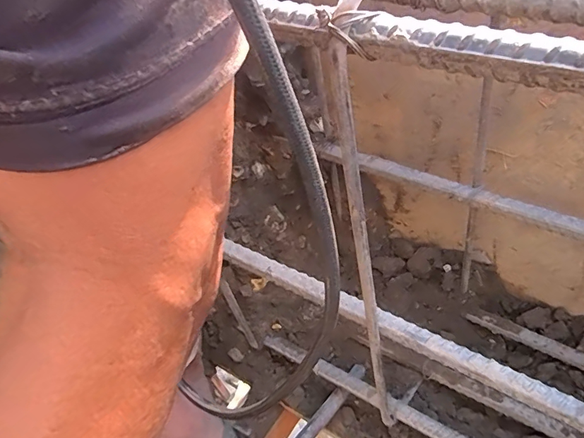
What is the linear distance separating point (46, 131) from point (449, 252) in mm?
394

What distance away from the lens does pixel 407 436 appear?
0.356 metres

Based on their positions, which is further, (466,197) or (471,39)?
(466,197)

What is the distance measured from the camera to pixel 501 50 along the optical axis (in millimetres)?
116

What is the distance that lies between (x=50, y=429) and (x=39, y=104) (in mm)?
94

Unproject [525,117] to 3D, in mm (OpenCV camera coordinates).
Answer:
(181, -79, 295)

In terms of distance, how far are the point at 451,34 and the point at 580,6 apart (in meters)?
0.054

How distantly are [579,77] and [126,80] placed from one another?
0.121 m

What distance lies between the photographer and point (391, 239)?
1.498 feet

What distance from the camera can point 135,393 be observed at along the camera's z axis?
0.482 ft

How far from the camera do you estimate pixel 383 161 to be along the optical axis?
349 mm

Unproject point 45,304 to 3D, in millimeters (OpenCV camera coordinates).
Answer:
(-70, 25, 136)

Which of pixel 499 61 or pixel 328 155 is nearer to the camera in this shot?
pixel 499 61

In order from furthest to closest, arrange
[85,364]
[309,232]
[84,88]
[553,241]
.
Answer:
[309,232]
[553,241]
[85,364]
[84,88]

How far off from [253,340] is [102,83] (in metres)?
0.349

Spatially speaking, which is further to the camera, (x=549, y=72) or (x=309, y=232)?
(x=309, y=232)

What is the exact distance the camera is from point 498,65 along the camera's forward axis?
0.118 metres

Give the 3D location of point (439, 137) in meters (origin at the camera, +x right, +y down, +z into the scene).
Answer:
(0.134, -0.074, 0.358)

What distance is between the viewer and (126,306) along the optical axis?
0.450 feet

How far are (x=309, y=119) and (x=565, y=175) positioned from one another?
226 millimetres

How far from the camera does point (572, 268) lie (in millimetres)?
347

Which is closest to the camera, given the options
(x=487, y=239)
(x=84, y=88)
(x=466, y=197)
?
(x=84, y=88)

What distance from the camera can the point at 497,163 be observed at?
331mm
